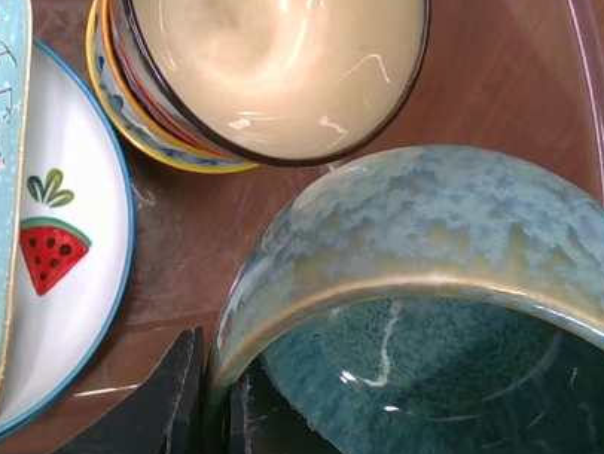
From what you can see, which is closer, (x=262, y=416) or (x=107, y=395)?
(x=262, y=416)

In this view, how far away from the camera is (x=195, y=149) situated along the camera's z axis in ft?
0.83

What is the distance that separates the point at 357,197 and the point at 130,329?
0.23 metres

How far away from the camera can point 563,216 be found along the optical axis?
0.11 meters

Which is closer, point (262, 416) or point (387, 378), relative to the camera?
point (262, 416)

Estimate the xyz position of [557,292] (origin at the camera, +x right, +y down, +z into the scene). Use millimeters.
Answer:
(39, 10, 92)

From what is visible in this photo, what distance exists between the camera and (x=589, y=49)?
214mm

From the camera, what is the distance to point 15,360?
9.93 inches

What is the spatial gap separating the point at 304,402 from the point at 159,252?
0.620 feet

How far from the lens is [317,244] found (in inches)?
4.27

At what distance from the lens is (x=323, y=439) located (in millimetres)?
81

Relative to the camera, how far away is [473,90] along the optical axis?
1.269 ft

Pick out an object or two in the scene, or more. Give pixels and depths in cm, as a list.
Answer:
- bowl (272, 15): 26.7 cm
- mug (469, 276): 9.3 cm

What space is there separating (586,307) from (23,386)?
240 millimetres

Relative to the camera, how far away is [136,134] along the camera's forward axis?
0.27m

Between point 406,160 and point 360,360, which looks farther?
point 360,360

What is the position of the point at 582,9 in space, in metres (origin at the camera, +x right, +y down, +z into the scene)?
(0.098, -0.076, 0.215)

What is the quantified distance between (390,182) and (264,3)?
0.18 meters
